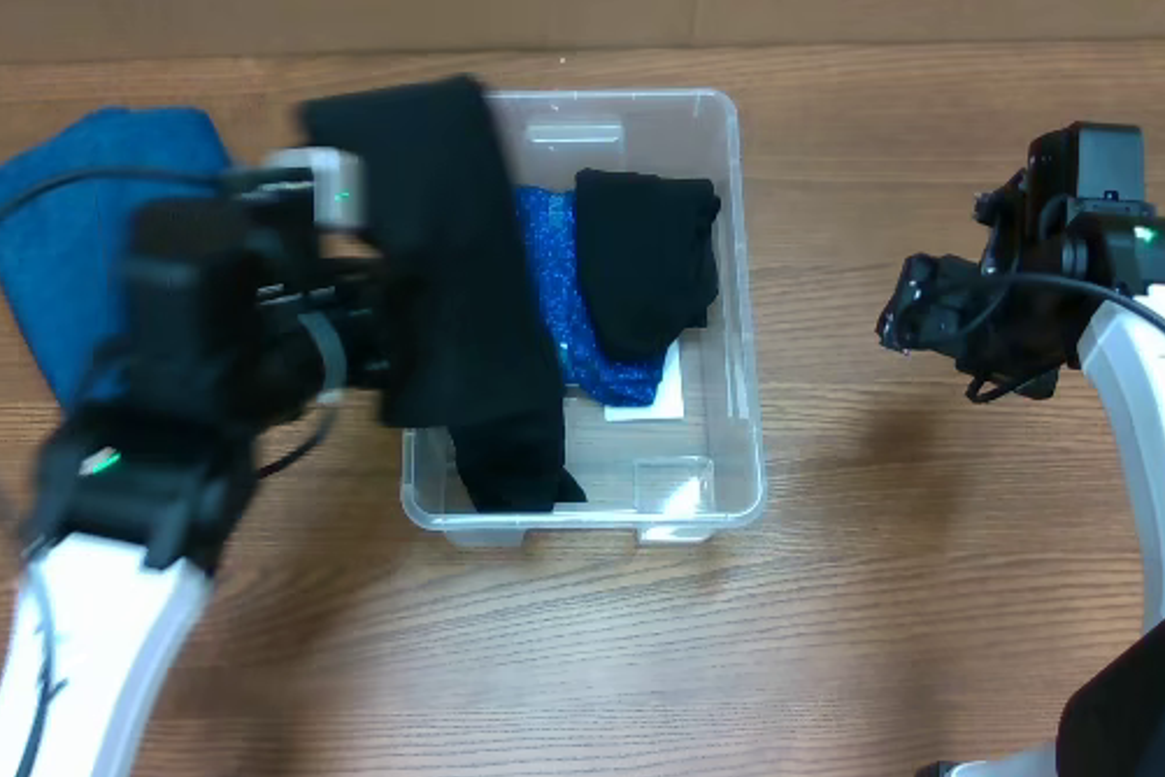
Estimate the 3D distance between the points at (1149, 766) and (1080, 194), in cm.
32.1
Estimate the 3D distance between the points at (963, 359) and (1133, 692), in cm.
31.1
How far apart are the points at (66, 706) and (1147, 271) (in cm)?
53.0
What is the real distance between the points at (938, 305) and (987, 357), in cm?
4.6
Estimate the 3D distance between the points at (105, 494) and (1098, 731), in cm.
44.1
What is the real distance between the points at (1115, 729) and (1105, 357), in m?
0.184
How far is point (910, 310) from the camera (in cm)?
72.9
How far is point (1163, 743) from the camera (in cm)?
42.4
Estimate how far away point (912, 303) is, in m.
0.729
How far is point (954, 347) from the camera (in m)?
0.709
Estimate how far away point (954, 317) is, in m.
0.711
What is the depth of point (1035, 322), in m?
0.629
